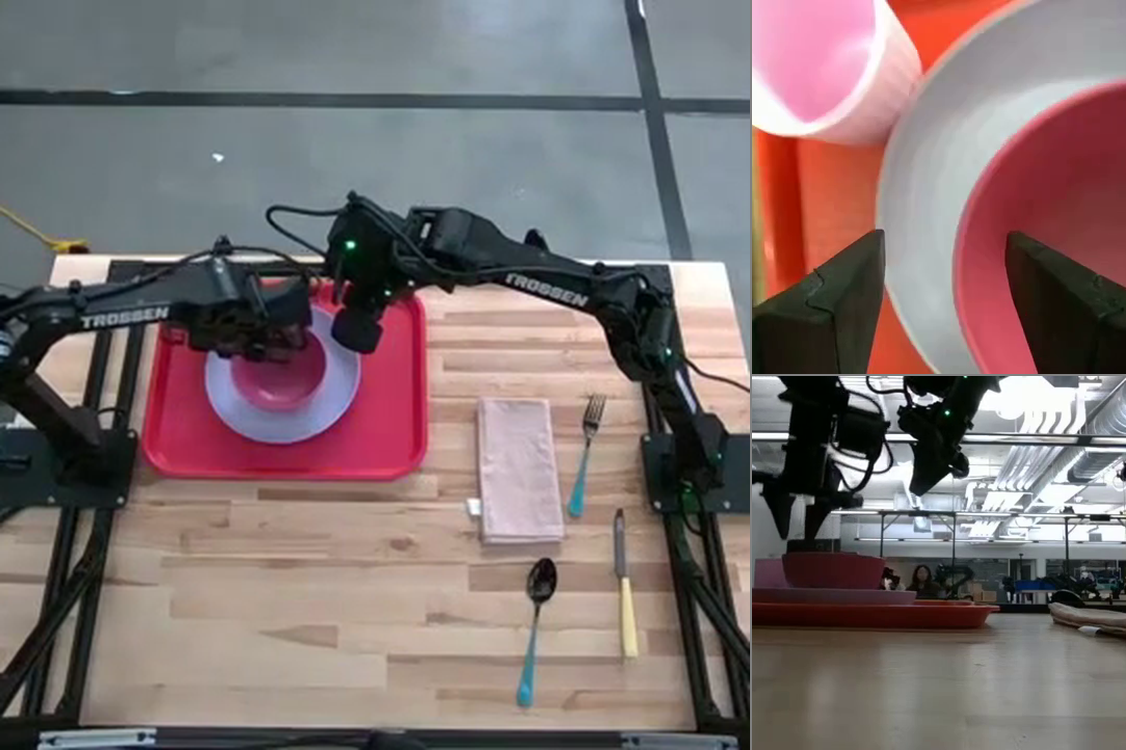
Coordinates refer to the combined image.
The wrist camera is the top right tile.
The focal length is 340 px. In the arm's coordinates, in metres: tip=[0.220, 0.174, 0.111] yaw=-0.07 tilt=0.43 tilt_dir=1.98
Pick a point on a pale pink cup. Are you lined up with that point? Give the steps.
Pale pink cup: at (809, 62)
Where the gripper would land: (957, 240)
Gap right in the image ≈ -0.101 m
Gap up in the image ≈ 0.105 m
Image right, in the arm's axes = (cos(yaw), sin(yaw)) = (cos(-0.07), sin(-0.07)) = (0.998, -0.070)
Image up, in the arm's axes = (-sin(yaw), cos(yaw)) = (0.070, 0.998)
Move = gap right * image right + gap up * image up = -0.101 * (0.998, -0.070) + 0.105 * (0.070, 0.998) = (-0.093, 0.112) m
Target = tip + move = (0.220, 0.174) + (-0.093, 0.112) = (0.127, 0.286) m
Distance to move = sqrt((-0.093)^2 + 0.112^2) = 0.146 m
Lined up (within 0.02 m)? 0.146 >= 0.02, so no
